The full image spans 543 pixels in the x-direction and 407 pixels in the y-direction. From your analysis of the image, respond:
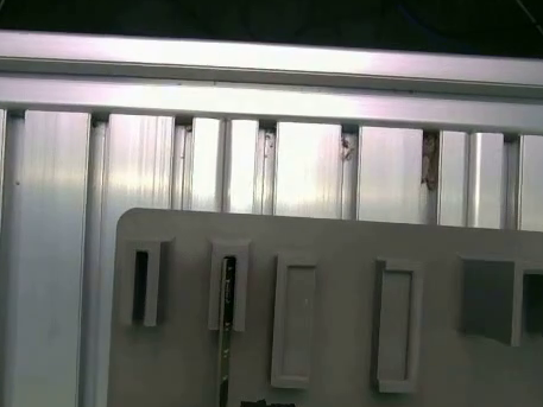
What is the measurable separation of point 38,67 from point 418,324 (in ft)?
0.700

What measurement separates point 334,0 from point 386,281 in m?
1.019

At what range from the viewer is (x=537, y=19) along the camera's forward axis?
115.7 cm

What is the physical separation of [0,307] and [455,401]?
0.217 meters

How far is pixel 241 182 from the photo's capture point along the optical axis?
0.225 metres

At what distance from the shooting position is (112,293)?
0.703 ft

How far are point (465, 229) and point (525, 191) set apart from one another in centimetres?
4.0

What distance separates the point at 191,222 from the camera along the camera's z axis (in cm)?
21.3

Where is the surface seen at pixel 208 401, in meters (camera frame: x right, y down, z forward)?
(-0.029, 0.090, 0.206)

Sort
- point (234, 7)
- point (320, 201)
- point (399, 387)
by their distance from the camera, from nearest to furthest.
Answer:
1. point (399, 387)
2. point (320, 201)
3. point (234, 7)

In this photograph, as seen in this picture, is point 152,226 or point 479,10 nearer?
point 152,226

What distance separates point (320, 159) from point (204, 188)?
5.7 centimetres

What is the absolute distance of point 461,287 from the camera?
0.223 m

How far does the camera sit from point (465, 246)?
22.5cm

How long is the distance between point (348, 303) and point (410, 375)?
4.1cm

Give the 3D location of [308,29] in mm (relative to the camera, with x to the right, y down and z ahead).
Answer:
(80, -387, 1088)

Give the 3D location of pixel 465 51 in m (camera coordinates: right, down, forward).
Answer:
(0.438, -0.343, 1.129)

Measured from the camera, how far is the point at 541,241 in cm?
23.1

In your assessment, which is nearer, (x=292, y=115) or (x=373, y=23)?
(x=292, y=115)

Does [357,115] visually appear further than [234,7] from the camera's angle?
No

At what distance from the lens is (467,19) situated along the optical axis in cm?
113.5

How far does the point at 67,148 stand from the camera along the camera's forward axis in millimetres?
218

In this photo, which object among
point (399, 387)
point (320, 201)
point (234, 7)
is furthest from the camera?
point (234, 7)
